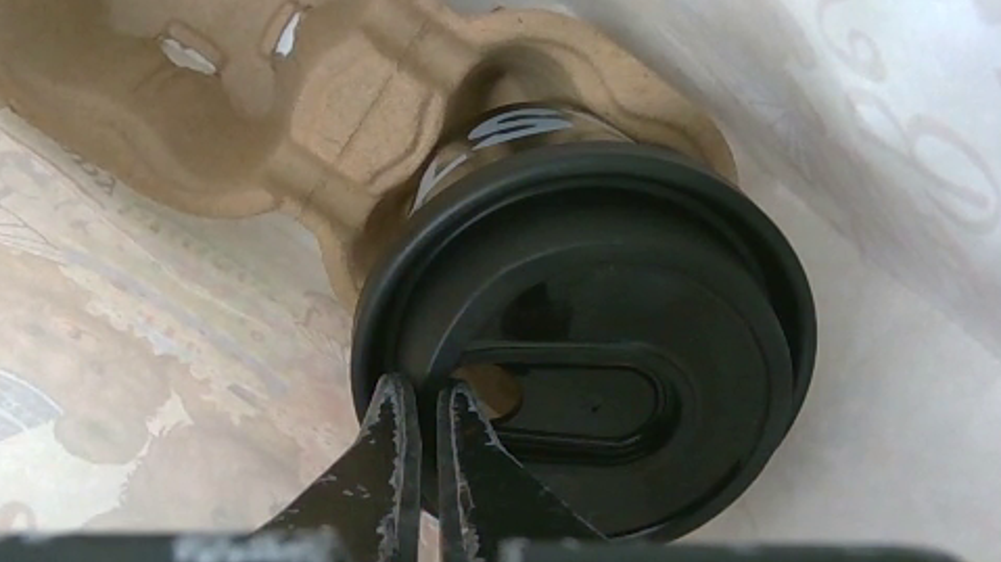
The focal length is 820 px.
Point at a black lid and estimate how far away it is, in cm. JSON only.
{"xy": [623, 306], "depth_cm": 13.5}
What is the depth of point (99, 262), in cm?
19.8
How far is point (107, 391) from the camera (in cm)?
16.3
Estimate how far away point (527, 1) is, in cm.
23.8
